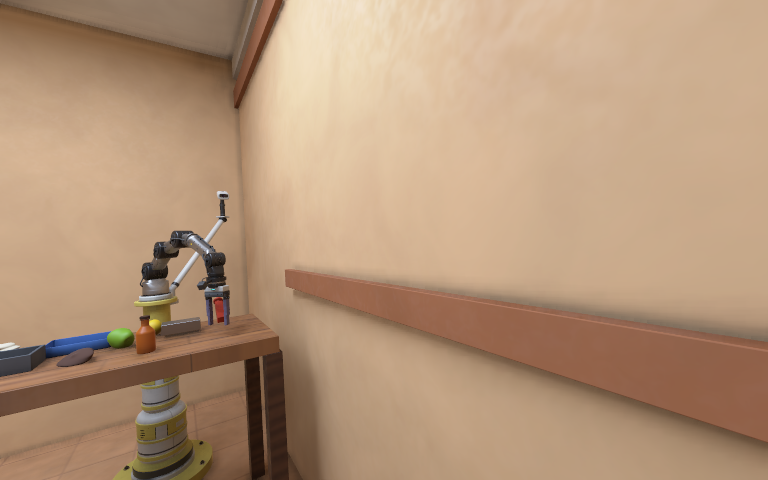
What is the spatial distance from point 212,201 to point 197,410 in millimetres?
1491

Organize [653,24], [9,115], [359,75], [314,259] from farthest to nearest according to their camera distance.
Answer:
[9,115], [314,259], [359,75], [653,24]

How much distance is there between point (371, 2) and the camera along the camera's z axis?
2.672 feet

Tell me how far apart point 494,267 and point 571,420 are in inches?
9.31

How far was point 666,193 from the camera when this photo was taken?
1.115 ft

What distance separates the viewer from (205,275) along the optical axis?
2335mm

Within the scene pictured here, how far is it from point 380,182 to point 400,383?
0.509 m

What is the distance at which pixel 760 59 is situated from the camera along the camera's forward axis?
0.925ft

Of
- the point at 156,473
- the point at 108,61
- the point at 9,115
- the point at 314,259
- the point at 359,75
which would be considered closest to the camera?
the point at 359,75

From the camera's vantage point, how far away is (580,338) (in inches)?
15.22

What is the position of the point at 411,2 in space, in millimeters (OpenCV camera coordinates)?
(60, -517, 681)

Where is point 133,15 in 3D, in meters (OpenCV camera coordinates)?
(-1.568, -1.405, 1.960)

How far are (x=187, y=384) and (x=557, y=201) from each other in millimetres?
2688

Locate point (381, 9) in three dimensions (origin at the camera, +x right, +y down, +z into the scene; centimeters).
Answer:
(-0.6, -57.2, 77.8)

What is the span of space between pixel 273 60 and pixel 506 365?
1747 millimetres

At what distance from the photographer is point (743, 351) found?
0.274 m

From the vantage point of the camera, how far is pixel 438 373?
65.8 centimetres

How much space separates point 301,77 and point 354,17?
45.8cm

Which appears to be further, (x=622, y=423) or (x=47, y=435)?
(x=47, y=435)

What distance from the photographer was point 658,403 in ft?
1.068

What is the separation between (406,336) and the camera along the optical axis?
747 mm

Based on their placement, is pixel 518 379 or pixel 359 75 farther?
pixel 359 75

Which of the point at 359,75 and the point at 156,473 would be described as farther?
the point at 156,473
